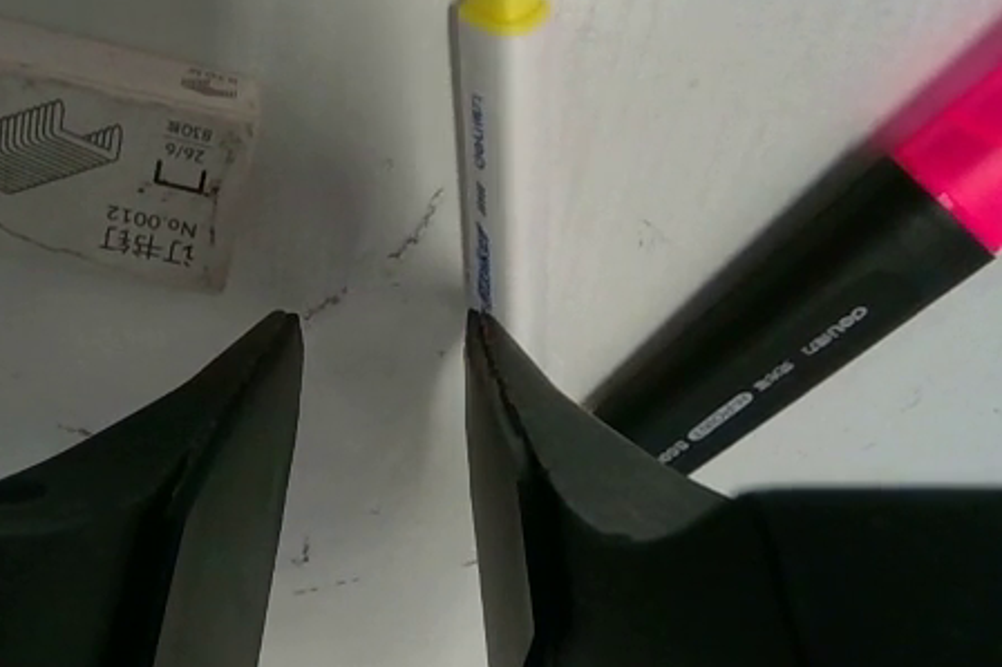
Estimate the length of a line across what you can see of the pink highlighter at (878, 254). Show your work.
Actual size ≈ 2.3 cm
Opposite edges: (834, 198), (921, 309)
Apparent size = √((921 - 834)² + (309 - 198)²) = 141 px
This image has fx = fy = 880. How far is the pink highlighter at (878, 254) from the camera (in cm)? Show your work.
Distance = focal length · actual size / apparent size = 880 · 2.3 / 141 = 14.4 cm
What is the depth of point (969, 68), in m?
0.140
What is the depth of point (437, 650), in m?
0.212
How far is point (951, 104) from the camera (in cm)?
14.0
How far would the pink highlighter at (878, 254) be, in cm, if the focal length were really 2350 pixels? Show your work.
Distance = focal length · actual size / apparent size = 2350 · 2.3 / 141 = 38.3 cm
